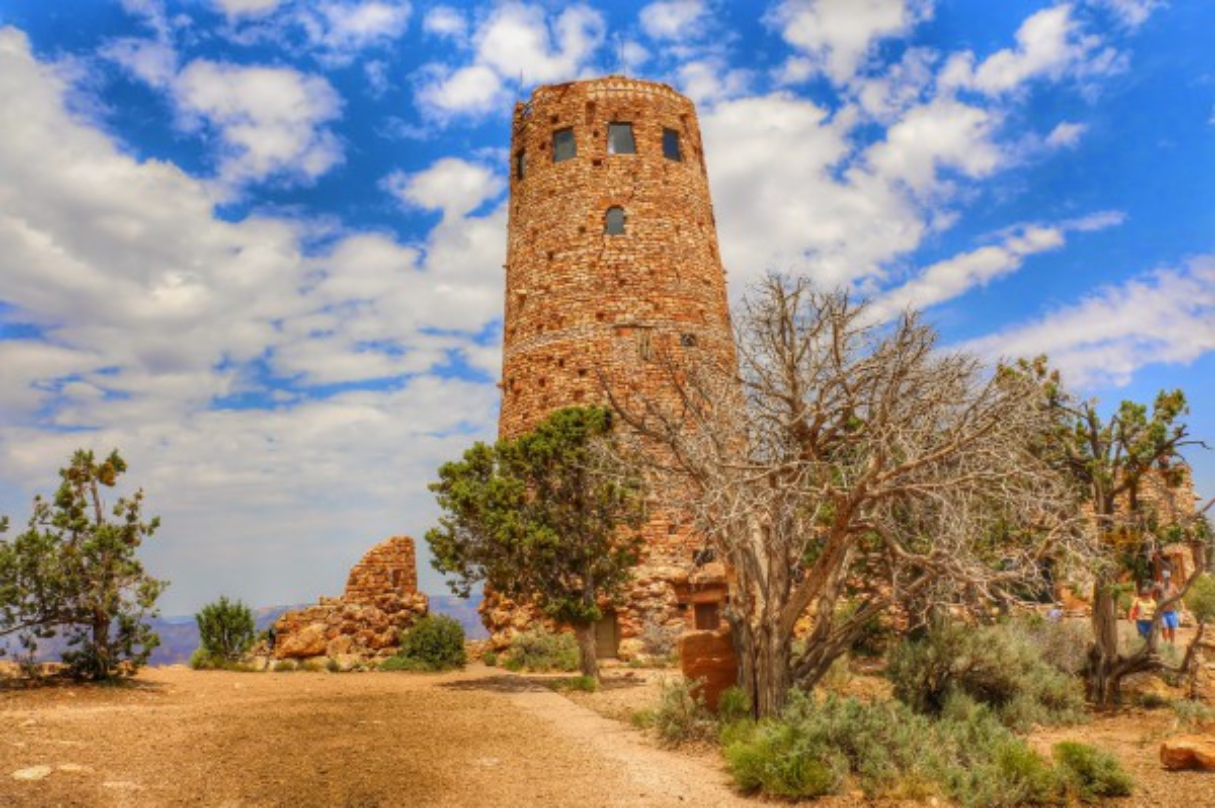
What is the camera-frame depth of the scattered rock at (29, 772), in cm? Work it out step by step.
Edge pixels: (12, 777), (53, 769)
True size parallel to the image plane: about 38.1 cm
Size in the image = sqrt((53 - 12)^2 + (777 - 769)^2) = 42 px
Focal length: about 870 px
Depth = focal length * true size / size in the image = 870 * 38.1 / 42 = 789.2 cm
